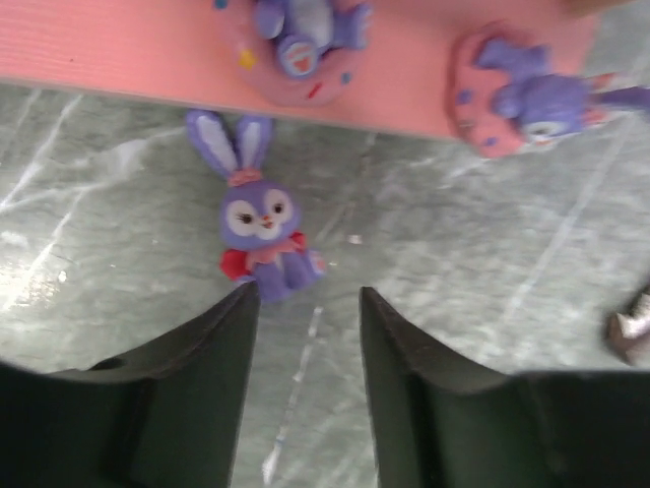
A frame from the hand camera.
1. How much is the distance from the surface at [286, 128] to the shelf at [122, 52] (m)? No need to be exact. Digits only.
0.08
2. Depth of the shelf at [122, 52] from the viewer (m)? No need to be exact. Digits only.
0.14
3. Quick one: the surface at [605, 217] nearer the lens than the surface at [286, 128]?
Nope
4. depth check: the surface at [544, 271] vs the surface at [396, 419], which is farther
surface at [544, 271]
5. Could you estimate how far the surface at [156, 296] is from the camera (m)? No need to be exact. Digits only.
0.19
